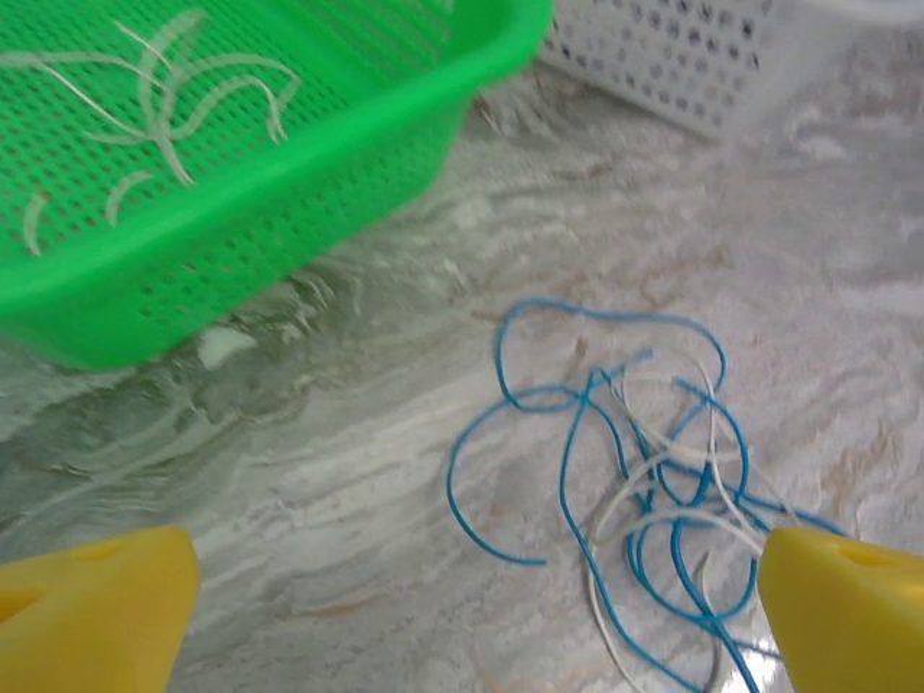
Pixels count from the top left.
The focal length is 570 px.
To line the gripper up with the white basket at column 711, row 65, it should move 11.9 centimeters right and 7.8 centimeters up.
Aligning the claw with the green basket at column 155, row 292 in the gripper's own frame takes 10.1 centimeters left and 1.1 centimeters up.
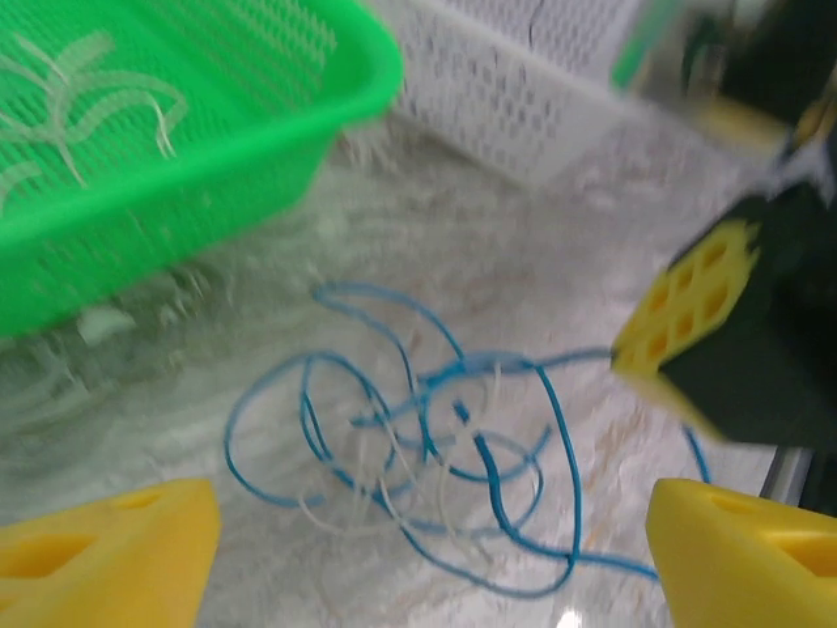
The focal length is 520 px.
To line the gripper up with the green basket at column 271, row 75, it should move 9.7 centimeters left and 7.0 centimeters up.
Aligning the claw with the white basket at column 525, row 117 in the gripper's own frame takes 6.1 centimeters right and 4.4 centimeters up.
